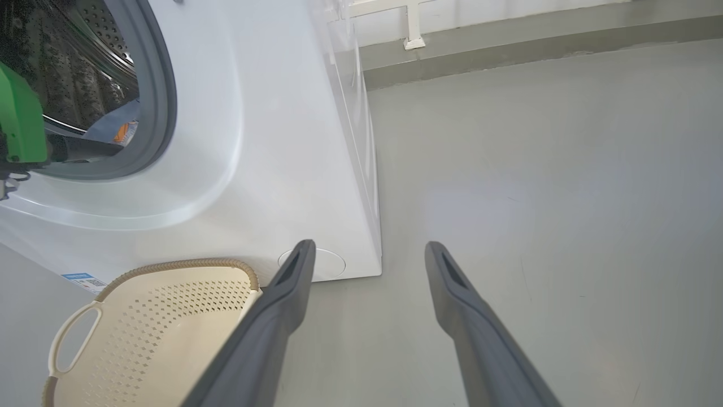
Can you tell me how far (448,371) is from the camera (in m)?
0.346

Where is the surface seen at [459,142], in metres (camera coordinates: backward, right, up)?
(-0.617, 0.220, 0.133)

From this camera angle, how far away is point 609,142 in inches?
20.57

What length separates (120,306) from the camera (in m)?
0.409

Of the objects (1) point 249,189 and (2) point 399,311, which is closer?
(1) point 249,189

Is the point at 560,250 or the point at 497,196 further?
the point at 497,196

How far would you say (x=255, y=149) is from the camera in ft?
0.847

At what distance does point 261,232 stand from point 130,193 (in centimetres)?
16.0

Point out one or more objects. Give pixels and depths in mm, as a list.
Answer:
- basket [157,323]: 456 mm
- blue label [77,276]: 442 mm

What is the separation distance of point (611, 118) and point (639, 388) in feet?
1.702

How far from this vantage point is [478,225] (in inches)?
18.62

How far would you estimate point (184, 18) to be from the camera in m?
0.193

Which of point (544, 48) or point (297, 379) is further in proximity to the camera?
point (544, 48)

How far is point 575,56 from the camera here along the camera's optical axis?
0.748 m

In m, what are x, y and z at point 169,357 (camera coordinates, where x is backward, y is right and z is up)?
(-0.440, -0.314, -0.254)

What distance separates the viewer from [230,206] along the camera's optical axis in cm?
31.6

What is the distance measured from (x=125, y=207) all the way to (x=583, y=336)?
0.598m

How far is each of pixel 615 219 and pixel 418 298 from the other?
335 mm
